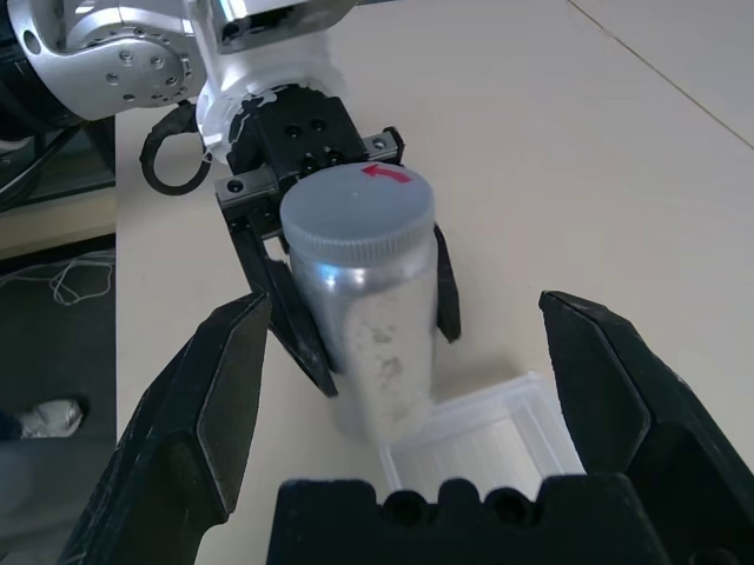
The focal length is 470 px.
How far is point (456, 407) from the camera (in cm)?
29.4
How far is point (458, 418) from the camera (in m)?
0.29
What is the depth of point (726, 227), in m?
0.40
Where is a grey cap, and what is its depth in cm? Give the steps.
Position in the image: (359, 214)
Edges: (282, 214), (434, 214)
Size in pixels = 434 - 282 = 152 px
True size: about 4.9 cm
Distance from the camera = focal length * true size / size in pixels = 470 * 4.9 / 152 = 15.2 cm
